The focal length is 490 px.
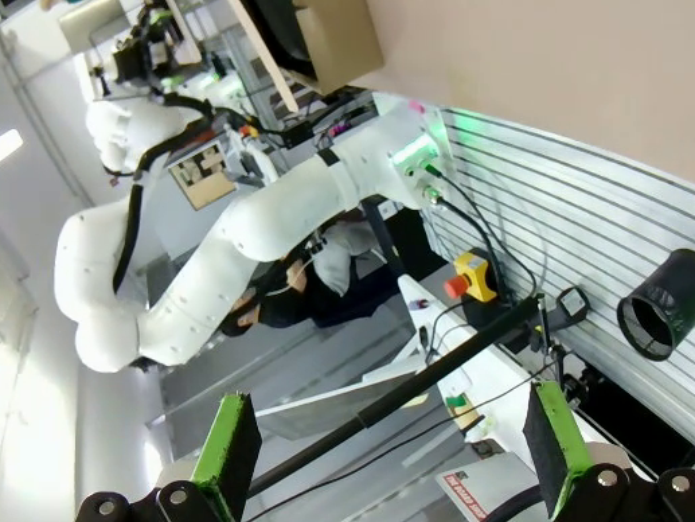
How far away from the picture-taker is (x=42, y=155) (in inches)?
183.29

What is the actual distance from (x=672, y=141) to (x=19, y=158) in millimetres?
5119

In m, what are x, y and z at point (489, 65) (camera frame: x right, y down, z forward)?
(0.121, -0.169, 0.387)

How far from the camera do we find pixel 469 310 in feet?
3.17

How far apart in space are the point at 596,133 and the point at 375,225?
87.99 inches

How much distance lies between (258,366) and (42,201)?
2668 millimetres

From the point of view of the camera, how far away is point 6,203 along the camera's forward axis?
3.27m

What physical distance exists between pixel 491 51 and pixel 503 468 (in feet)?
3.06

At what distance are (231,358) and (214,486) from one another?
15.203ft

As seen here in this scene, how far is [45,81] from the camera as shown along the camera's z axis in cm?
494.5

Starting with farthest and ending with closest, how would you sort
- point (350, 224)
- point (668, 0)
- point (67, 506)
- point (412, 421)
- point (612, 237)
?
point (412, 421)
point (350, 224)
point (67, 506)
point (612, 237)
point (668, 0)

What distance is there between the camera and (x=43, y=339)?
2892 millimetres

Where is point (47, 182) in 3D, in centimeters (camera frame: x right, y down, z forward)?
(-317.8, -85.2, 448.1)

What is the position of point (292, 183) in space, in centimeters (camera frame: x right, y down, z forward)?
(-9.2, -12.9, 81.0)

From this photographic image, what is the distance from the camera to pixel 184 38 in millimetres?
2087

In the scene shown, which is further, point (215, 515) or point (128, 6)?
point (128, 6)

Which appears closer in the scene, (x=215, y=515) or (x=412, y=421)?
(x=215, y=515)

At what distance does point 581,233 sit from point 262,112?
2010 millimetres

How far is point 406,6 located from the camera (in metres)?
0.44

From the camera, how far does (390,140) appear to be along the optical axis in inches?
33.01

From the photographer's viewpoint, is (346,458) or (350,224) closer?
(350,224)

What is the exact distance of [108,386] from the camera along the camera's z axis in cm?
351.8

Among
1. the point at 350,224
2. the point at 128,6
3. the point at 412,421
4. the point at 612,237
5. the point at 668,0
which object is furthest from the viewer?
the point at 128,6
